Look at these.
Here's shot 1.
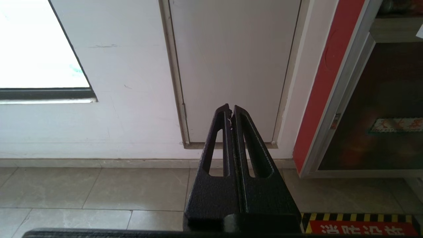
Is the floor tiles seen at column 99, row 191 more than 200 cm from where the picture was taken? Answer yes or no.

No

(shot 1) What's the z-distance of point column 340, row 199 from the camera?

Roughly 117.1 cm

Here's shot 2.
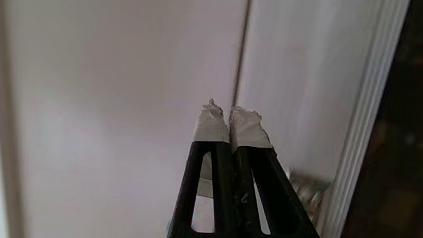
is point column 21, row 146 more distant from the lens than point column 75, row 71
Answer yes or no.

Yes

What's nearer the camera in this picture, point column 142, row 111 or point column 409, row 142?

Point column 409, row 142

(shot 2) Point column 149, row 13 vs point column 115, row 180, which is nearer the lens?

Point column 149, row 13

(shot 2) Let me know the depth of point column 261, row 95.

Roughly 43.2 cm

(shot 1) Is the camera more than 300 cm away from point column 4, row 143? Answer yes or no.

No

